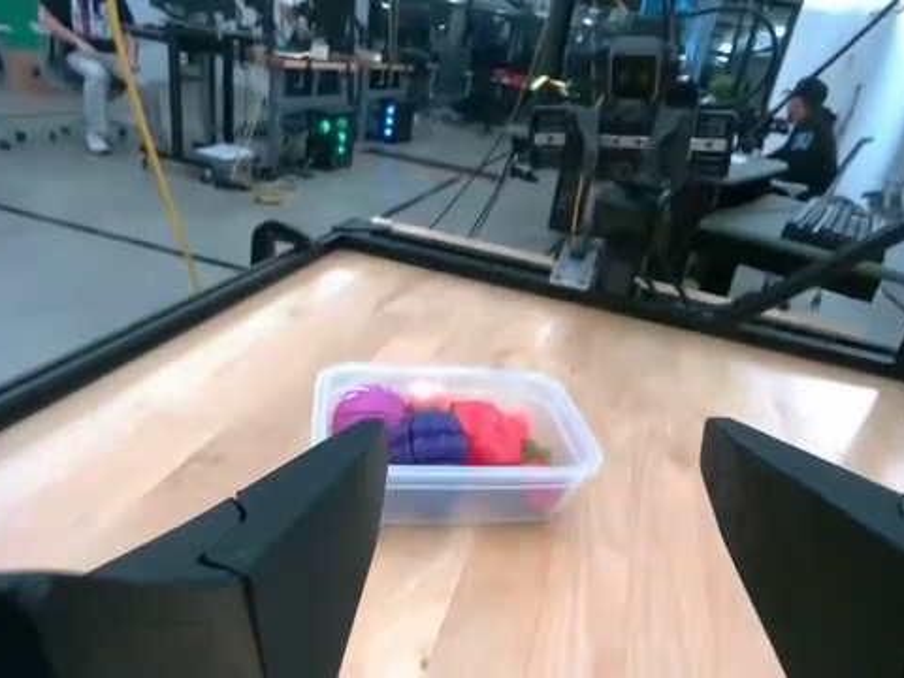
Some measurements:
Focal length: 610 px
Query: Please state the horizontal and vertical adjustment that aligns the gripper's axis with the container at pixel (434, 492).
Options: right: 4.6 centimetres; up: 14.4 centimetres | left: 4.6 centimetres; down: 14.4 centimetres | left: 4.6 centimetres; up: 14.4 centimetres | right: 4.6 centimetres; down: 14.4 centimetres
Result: left: 4.6 centimetres; down: 14.4 centimetres
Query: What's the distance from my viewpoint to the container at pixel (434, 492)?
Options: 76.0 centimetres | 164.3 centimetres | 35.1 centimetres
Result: 35.1 centimetres
